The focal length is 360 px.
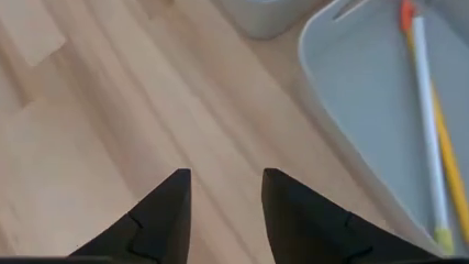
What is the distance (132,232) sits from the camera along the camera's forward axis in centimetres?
6.5

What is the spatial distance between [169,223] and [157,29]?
0.834 feet

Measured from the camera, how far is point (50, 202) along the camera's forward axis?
0.907 feet

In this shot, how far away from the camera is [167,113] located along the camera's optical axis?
0.933ft

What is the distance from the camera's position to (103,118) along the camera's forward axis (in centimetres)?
28.5

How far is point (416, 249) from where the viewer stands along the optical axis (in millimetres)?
66

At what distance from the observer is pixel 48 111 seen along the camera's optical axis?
0.288 m

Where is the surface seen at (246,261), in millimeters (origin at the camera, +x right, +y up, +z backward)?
(8, -95, -267)

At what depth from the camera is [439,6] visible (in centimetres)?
28.0

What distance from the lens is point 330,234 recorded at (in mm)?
69

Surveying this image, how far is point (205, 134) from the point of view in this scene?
0.922ft

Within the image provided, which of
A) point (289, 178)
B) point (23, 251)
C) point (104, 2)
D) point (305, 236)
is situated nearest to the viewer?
point (305, 236)

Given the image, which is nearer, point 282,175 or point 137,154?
point 282,175

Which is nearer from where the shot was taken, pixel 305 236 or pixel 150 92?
pixel 305 236

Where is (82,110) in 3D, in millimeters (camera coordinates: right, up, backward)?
(-127, 18, -287)

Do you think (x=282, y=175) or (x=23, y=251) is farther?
(x=23, y=251)

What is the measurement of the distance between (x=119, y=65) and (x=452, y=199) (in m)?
0.271

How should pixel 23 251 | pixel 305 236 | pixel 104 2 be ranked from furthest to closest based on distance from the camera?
pixel 104 2 > pixel 23 251 > pixel 305 236

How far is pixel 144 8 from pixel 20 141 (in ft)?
0.509

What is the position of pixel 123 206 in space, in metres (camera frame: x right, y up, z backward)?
(-0.088, -0.058, -0.275)

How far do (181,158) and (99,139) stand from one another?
0.071 meters

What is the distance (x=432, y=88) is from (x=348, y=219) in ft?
0.774

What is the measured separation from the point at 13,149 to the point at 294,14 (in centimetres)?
25.2
